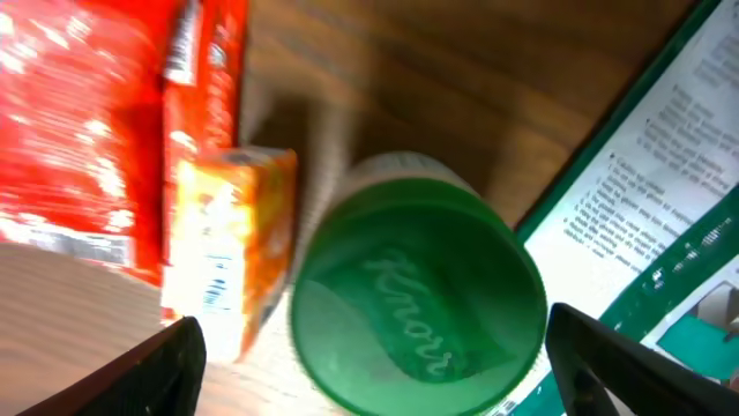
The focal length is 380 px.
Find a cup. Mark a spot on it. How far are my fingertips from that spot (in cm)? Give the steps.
Where the fingertips would meet: at (365, 344), depth ≈ 9.5 cm
Cup: at (417, 303), depth ≈ 9.2 cm
Ahead = object depth - fingertip depth = 9.2 - 9.5 = -0.3 cm
Right of the fingertips ≈ 1.3 cm
Down from the fingertips ≈ -1.1 cm
Distance = √(ahead² + right² + down²) = √((-0.3)² + 1.3² + (-1.1)²) = 1.7 cm
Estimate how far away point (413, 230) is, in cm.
8.9
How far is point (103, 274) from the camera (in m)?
0.188
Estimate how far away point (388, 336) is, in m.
0.095
